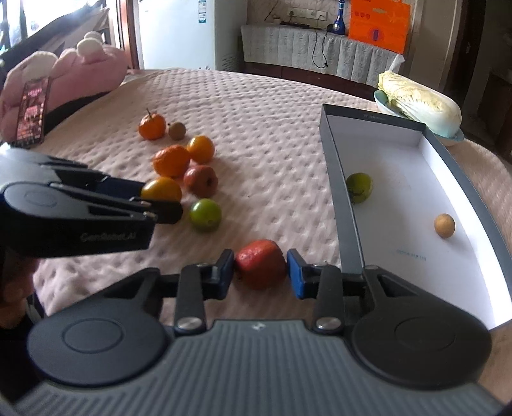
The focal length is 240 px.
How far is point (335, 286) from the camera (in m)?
0.076
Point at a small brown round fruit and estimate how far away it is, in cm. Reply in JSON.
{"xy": [443, 223], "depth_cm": 17.9}
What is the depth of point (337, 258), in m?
0.179
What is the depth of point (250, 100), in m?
0.398
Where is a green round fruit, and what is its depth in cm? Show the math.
Position in the image: (205, 214)
Edge pixels: (205, 198), (205, 231)
Apparent size = 231 − 198 = 33 px
True size ≈ 2.6 cm
Depth = focal length × true size / apparent size = 240 × 2.6 / 33 = 18.9 cm
